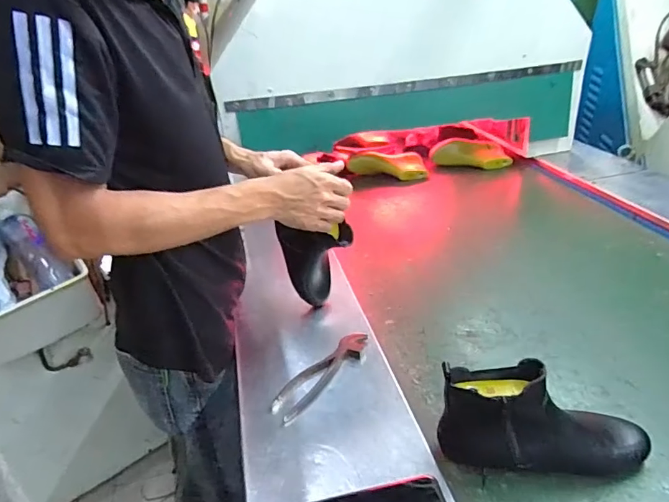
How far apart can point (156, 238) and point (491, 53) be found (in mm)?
1130

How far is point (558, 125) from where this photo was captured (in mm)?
1411

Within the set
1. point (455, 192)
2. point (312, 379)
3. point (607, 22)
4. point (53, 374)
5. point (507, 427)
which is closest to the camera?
point (507, 427)

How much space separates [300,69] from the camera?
1242 mm

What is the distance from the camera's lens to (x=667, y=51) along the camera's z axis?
1667 mm

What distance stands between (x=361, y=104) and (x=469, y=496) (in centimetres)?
108.4

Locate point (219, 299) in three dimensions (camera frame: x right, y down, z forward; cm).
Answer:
(-18.0, 7.5, 71.7)

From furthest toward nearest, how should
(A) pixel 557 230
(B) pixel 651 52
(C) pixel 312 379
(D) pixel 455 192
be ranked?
(B) pixel 651 52
(D) pixel 455 192
(A) pixel 557 230
(C) pixel 312 379

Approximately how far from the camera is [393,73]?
1322mm

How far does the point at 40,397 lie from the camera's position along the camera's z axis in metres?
1.07

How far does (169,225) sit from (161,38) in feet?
0.76

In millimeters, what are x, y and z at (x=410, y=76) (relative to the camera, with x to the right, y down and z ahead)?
(220, -509, 1330)

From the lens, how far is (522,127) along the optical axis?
4.796 feet

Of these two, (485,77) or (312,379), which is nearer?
(312,379)

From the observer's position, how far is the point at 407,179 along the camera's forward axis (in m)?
1.46

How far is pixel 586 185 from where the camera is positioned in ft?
4.34

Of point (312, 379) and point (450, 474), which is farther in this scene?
point (312, 379)

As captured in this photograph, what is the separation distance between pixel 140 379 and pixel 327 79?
92.3 cm

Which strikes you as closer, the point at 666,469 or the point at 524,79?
the point at 666,469

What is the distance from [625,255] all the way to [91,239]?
111.9 centimetres

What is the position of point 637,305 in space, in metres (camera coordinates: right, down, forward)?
(0.620, 0.113, 0.935)

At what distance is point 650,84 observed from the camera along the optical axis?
5.662 ft

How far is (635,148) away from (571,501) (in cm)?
166.0
